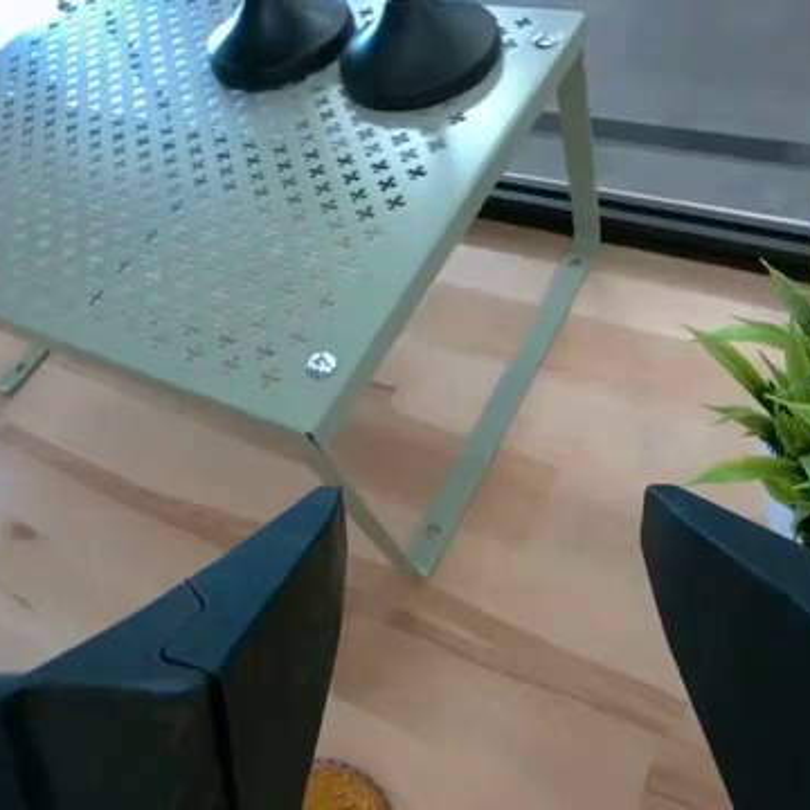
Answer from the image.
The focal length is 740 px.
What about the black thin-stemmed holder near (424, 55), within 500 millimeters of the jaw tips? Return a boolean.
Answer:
True
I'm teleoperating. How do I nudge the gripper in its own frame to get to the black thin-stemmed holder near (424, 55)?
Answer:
Left: 15 millimeters / up: 83 millimeters / forward: 210 millimeters
